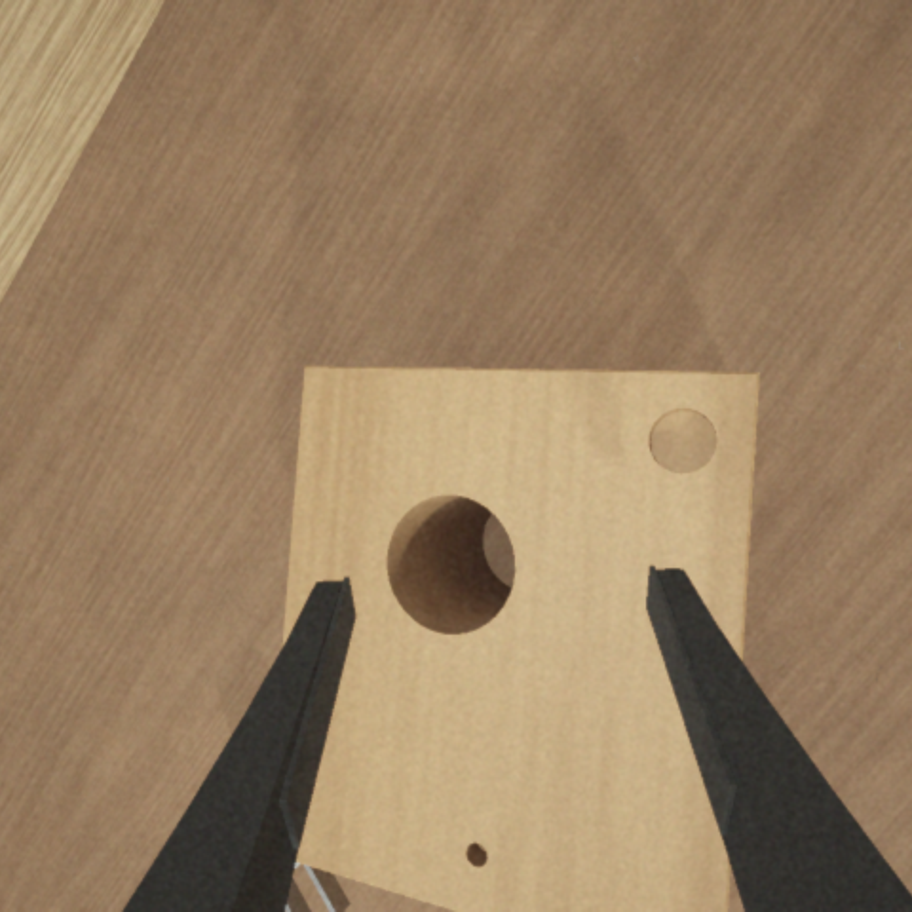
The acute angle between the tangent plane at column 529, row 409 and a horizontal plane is 0°.
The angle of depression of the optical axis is 68°.
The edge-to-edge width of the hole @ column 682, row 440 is 0.01m.
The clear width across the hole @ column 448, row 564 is 0.03m.
